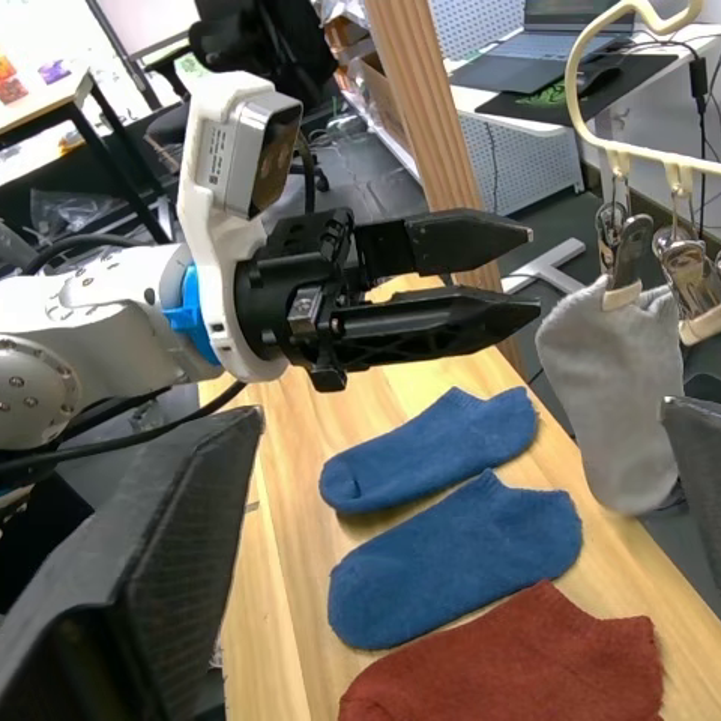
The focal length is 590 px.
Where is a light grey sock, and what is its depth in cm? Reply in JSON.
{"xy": [612, 364], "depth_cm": 29.2}
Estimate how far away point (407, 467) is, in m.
0.460
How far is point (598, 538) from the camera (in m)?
0.371
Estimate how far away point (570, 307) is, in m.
0.268
